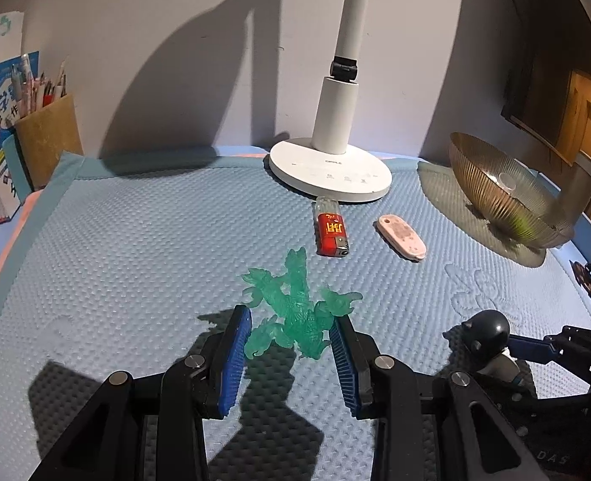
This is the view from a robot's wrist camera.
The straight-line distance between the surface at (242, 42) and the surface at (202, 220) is 255mm.
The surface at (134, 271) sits 165mm from the camera.
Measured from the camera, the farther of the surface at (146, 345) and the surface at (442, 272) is the surface at (442, 272).
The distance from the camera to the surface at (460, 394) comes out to 56mm.
